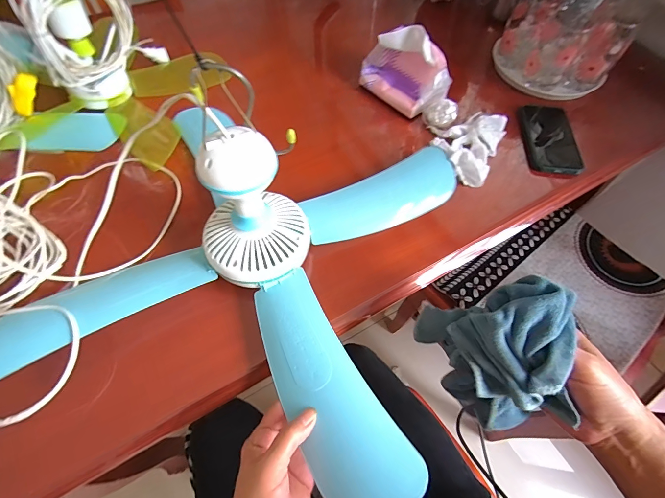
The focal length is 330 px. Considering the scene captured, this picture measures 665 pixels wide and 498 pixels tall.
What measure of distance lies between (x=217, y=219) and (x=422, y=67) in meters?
0.40

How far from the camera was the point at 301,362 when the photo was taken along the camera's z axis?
1.007 feet

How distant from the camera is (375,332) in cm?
106.9

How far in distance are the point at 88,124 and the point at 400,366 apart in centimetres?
94.5

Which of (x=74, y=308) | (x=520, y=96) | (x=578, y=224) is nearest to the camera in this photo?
(x=74, y=308)

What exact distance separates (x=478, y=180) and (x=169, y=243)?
1.355ft

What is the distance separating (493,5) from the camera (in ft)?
2.11

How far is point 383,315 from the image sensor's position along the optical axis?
3.595ft

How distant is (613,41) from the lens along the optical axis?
0.50 metres

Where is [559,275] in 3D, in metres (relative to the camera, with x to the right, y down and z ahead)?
(0.477, 0.055, 0.696)

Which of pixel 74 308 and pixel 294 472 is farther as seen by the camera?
pixel 74 308

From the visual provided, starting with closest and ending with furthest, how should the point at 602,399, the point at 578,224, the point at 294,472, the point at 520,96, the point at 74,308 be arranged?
the point at 602,399 < the point at 294,472 < the point at 74,308 < the point at 520,96 < the point at 578,224

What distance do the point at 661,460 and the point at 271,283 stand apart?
13.67 inches

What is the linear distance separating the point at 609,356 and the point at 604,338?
1.26 inches

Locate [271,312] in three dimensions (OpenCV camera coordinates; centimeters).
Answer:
(-6.3, 6.5, 33.8)

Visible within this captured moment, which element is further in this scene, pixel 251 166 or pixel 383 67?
pixel 383 67

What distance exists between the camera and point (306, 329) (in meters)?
0.32

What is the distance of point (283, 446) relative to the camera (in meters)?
0.26

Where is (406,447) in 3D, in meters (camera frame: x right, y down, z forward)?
(0.060, 0.160, 0.266)

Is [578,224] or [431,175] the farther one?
[578,224]

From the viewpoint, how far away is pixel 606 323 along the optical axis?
2.124 feet

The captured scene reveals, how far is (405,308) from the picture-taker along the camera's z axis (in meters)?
0.84

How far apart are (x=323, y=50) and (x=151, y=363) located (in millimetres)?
781
